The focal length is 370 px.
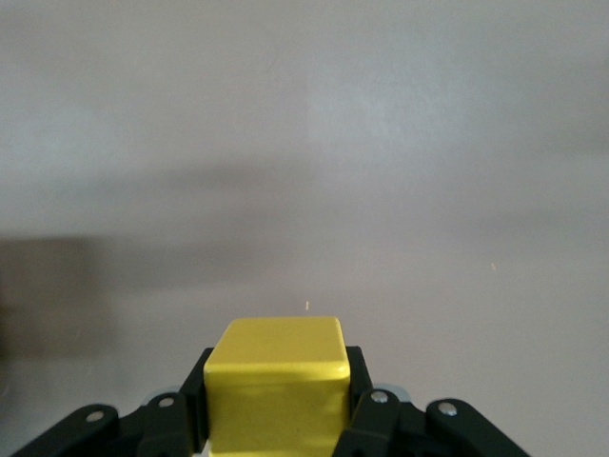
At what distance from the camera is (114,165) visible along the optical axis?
0.44m

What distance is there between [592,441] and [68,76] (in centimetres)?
85.8

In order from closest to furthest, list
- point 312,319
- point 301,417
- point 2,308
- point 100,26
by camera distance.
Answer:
point 301,417 → point 312,319 → point 100,26 → point 2,308

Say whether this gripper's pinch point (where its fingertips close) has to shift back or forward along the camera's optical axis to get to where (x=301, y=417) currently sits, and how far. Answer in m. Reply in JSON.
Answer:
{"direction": "back", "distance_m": 0.037}

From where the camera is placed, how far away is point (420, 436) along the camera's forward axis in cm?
10.3

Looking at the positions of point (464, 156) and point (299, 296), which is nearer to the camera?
point (464, 156)

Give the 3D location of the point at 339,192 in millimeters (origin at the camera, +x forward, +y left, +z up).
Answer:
(454, -40, 46)

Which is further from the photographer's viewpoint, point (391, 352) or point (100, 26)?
point (391, 352)

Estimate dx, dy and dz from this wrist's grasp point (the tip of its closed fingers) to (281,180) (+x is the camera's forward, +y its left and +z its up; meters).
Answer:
(0.286, 0.021, 0.120)

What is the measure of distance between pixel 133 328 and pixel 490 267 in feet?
1.58

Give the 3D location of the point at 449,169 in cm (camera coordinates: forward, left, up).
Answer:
(44.8, -17.4, 7.3)

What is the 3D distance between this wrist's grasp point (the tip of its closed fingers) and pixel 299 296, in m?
0.32

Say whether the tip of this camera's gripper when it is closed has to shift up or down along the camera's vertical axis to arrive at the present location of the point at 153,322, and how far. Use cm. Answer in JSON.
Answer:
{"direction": "down", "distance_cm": 6.4}

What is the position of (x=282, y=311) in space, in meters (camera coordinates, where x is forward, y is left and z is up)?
(0.489, 0.033, -0.109)

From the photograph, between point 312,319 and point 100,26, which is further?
point 100,26

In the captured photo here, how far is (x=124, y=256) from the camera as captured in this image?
1.545 ft

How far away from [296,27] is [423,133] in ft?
0.63

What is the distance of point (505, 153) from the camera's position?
0.44 m

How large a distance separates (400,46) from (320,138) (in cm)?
13.7

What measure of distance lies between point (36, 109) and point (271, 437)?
18.87 inches

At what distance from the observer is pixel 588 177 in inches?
17.76

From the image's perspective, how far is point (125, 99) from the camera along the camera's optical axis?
0.43m

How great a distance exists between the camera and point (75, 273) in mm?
475

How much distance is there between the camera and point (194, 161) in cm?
44.4

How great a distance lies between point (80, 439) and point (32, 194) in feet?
1.52

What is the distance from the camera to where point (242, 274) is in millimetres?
477

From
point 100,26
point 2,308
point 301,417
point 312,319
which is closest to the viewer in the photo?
point 301,417
